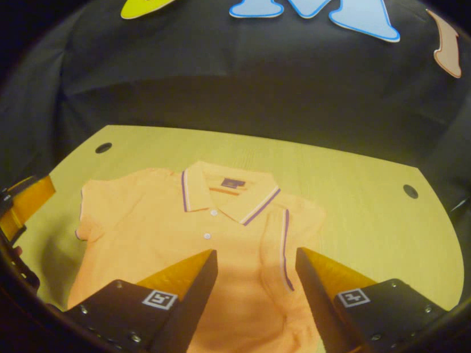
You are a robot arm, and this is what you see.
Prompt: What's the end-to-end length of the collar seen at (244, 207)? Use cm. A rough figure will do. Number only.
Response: 15

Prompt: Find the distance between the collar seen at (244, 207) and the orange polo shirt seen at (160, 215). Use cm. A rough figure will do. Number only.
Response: 13

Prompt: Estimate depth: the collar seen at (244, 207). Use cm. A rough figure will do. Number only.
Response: 26

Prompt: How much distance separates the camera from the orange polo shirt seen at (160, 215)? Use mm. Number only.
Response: 237

